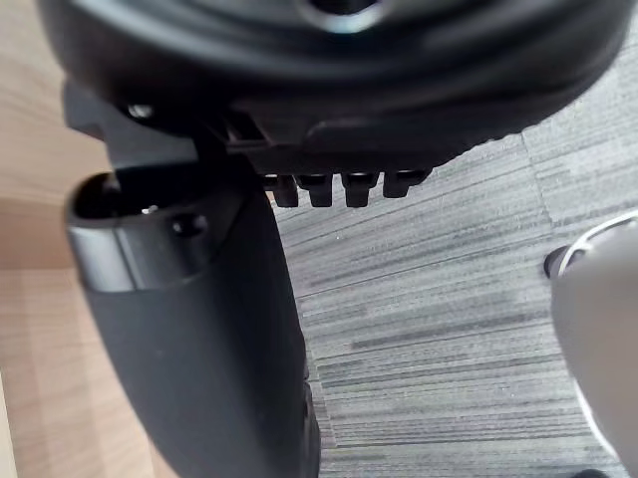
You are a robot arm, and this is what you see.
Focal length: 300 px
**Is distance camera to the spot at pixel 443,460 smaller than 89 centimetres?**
Yes

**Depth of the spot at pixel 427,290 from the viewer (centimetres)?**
55.8 centimetres

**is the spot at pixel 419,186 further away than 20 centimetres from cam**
Yes

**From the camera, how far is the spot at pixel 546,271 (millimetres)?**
484 millimetres

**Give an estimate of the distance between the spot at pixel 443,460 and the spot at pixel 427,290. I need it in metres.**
0.309 metres

